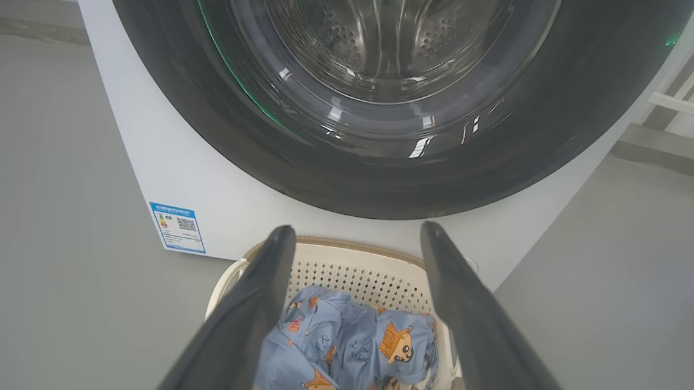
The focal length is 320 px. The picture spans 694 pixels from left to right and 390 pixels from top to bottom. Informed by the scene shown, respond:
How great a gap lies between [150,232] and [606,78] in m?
0.70

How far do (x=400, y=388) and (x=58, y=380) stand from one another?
435mm

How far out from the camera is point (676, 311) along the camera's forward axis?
633mm

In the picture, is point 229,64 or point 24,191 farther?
point 24,191

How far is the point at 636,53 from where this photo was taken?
9.19 inches

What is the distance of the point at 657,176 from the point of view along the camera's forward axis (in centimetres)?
106.7

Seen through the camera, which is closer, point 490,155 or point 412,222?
point 490,155

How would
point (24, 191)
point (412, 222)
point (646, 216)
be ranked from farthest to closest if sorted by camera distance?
point (646, 216) → point (24, 191) → point (412, 222)

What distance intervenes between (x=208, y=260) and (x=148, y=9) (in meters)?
0.42

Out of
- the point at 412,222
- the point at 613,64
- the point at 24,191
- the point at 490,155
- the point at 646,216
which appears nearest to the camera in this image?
the point at 613,64

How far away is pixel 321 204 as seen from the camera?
1.309 ft

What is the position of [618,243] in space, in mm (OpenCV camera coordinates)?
(696, 127, 768)

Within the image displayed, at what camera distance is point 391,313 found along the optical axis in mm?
432

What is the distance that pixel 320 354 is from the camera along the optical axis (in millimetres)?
408

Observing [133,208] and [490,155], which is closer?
[490,155]

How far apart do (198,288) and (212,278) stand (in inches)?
1.00

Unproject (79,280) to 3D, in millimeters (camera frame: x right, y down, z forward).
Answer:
(-418, 133, 517)

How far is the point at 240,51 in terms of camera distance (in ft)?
1.04

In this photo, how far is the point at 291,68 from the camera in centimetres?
35.2

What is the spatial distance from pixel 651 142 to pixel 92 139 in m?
1.83

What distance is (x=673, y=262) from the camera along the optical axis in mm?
742

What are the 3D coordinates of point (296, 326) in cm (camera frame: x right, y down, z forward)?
(-5.9, 15.6, 39.2)

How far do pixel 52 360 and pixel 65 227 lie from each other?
0.24 m
